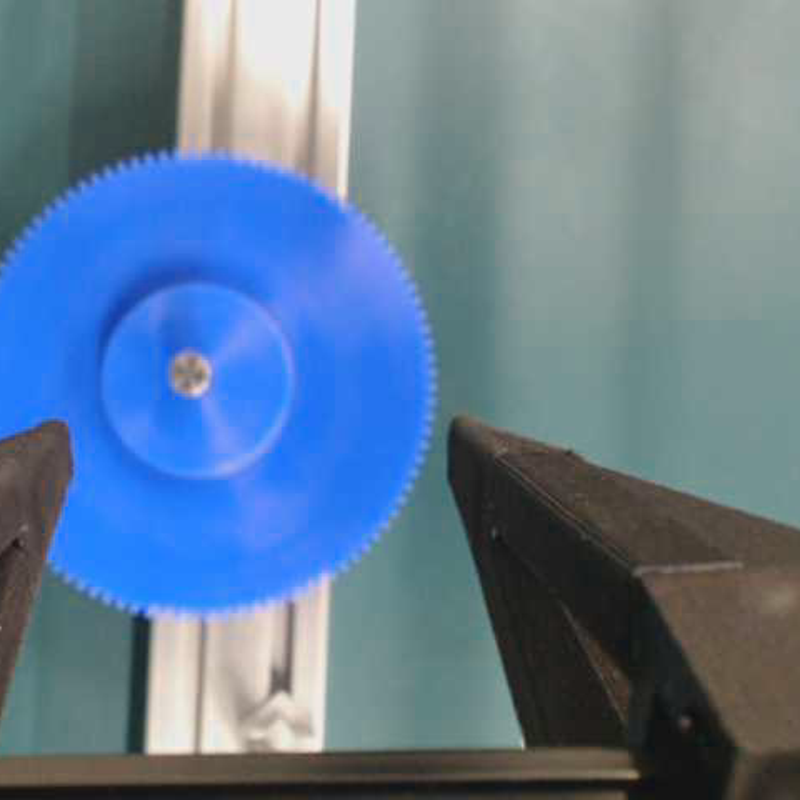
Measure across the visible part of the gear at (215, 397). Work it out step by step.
Actual size ≈ 15.1 cm
Edges: (83, 182), (325, 575)
Size in the image = √((325 − 83)² + (575 − 182)²) = 462 px
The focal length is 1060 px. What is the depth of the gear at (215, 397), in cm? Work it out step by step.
Depth = focal length × actual size / size in the image = 1060 × 15.1 / 462 = 34.6 cm
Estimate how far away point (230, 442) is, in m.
0.334
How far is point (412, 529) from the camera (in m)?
0.390
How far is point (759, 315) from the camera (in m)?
0.396
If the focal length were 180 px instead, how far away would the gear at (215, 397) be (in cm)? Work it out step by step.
Depth = focal length × actual size / size in the image = 180 × 15.1 / 462 = 5.9 cm
